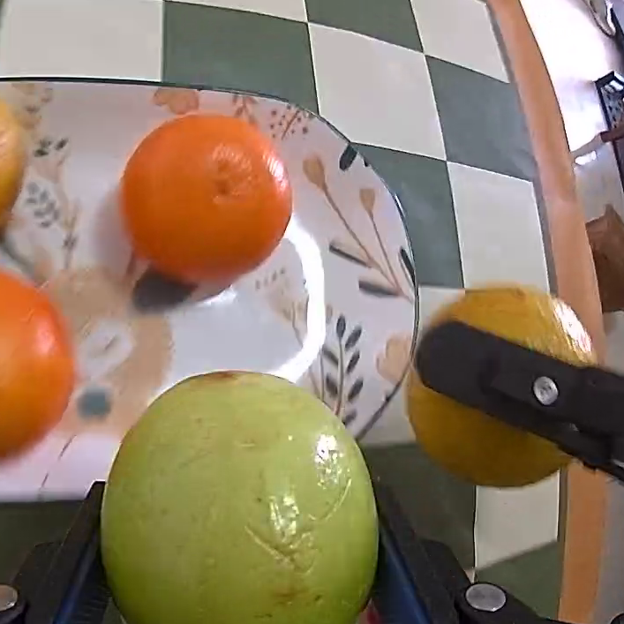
Is the small dark orange fruit at pixel (205, 191)'s width under 0.1 m? Return a boolean. True
which of the small dark orange fruit at pixel (205, 191) and the oval patterned plate does the camera see from farther away The oval patterned plate.
What's the camera's distance to the green fruit at pixel (239, 525), in m? 0.075 m.
